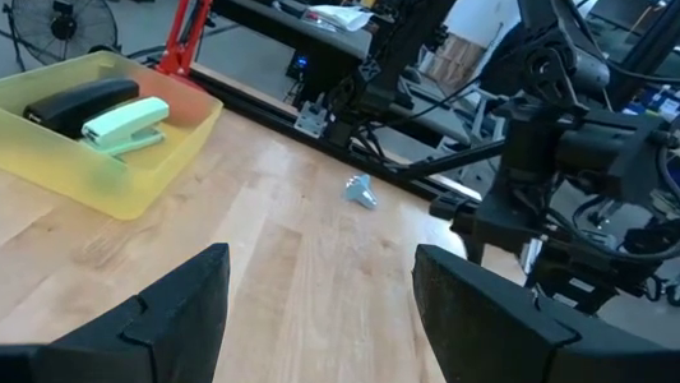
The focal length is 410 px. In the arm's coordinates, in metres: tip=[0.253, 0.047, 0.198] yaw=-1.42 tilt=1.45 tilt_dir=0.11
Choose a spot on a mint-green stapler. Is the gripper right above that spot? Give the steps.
Mint-green stapler: at (121, 130)
Where the gripper would land: below the image
Error right in the image ≈ -0.150 m
Error up in the image ≈ 0.370 m
Image right, in the arm's axes = (cos(yaw), sin(yaw)) = (cos(-1.42), sin(-1.42)) = (0.150, -0.989)
Image up, in the arm's axes = (-sin(yaw), cos(yaw)) = (0.989, 0.150)
Move = error right * image right + error up * image up = -0.150 * (0.150, -0.989) + 0.370 * (0.989, 0.150) = (0.343, 0.204) m
Target = tip + move = (0.253, 0.047) + (0.343, 0.204) = (0.596, 0.251) m
Distance to move = sqrt(0.343^2 + 0.204^2) = 0.399 m
Lined up (within 0.02 m)? 0.399 >= 0.02, so no
